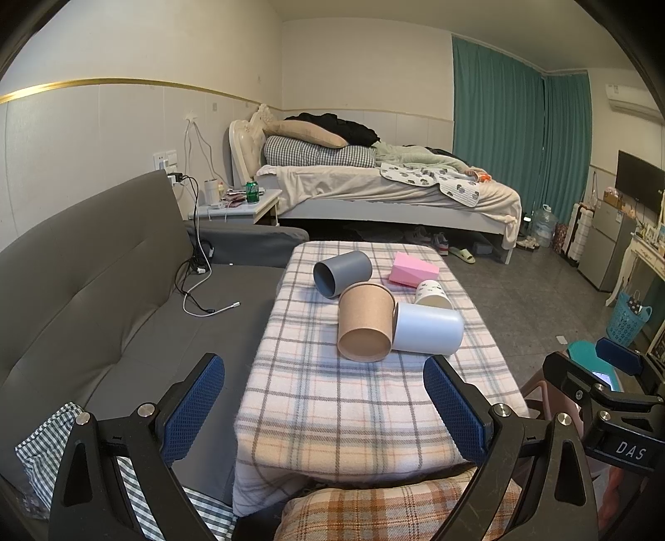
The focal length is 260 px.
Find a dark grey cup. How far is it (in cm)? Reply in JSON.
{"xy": [336, 273], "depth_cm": 45.7}
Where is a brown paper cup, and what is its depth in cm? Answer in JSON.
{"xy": [365, 303], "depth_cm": 34.9}
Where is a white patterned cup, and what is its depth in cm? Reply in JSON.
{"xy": [430, 294], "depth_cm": 38.3}
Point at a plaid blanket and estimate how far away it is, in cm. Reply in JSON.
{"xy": [322, 415], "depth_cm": 28.2}
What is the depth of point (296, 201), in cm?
164.9
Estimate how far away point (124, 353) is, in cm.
58.3
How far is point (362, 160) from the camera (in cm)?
165.8
